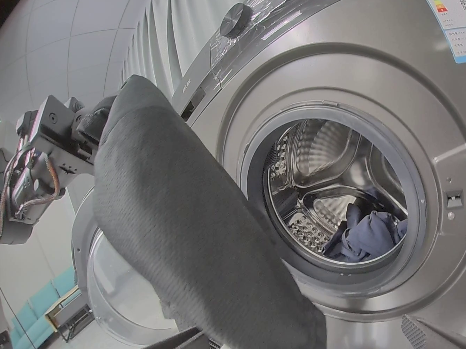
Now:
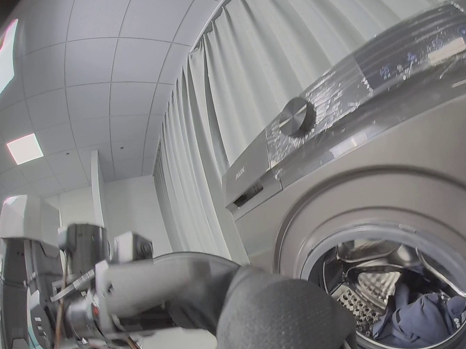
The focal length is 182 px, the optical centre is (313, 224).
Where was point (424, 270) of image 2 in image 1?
[377, 193]
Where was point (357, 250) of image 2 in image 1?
[312, 174]
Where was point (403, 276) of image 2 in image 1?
[356, 201]
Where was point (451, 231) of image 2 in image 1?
[374, 105]
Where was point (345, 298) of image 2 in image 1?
[298, 222]
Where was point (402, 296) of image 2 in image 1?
[353, 217]
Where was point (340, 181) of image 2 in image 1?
[270, 70]
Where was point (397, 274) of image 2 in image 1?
[350, 198]
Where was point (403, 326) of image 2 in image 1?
[350, 242]
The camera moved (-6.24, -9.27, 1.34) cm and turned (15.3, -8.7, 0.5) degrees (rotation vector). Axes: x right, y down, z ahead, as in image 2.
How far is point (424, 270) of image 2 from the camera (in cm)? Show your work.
Same point in image 1: (377, 193)
Lens distortion: too large to triangulate
Depth: about 45.9 cm
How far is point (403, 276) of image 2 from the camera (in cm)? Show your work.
Same point in image 1: (356, 201)
Lens distortion: too large to triangulate
Depth: about 51.2 cm
